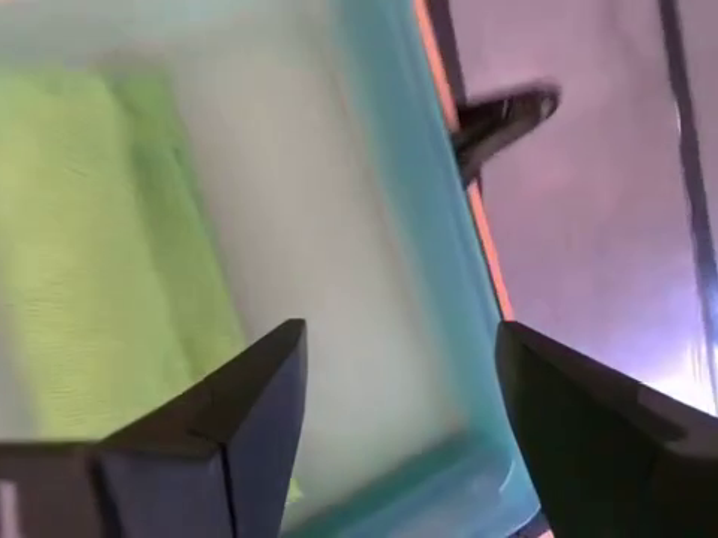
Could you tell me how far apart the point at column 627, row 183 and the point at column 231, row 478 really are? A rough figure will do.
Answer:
103 centimetres
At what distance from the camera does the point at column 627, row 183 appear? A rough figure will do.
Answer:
92 centimetres
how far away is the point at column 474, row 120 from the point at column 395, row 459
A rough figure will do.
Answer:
18 centimetres
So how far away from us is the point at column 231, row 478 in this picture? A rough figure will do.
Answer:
6 centimetres
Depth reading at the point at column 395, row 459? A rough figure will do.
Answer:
25 centimetres
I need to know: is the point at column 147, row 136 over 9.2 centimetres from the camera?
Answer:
yes
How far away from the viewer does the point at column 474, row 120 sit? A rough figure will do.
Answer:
23 centimetres
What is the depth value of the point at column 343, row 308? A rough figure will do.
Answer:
23 centimetres
